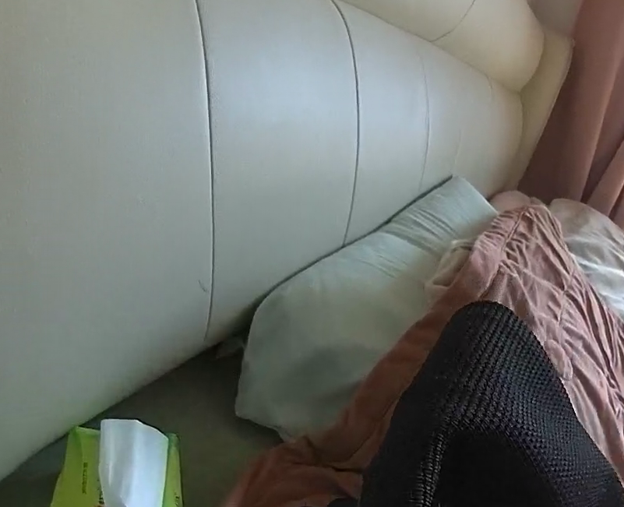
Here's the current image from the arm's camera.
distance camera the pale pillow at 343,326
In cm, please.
43.6 centimetres.

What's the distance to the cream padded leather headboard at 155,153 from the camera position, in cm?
29.8 centimetres.

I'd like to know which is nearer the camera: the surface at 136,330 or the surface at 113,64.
The surface at 113,64.

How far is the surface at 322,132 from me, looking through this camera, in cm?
45.0 centimetres.

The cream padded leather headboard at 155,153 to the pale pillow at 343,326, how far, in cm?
23.4 centimetres.

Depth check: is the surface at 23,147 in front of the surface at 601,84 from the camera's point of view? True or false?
True.

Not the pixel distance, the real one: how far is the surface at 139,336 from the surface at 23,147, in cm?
17.7 centimetres.

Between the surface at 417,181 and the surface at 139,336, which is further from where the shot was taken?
The surface at 417,181.

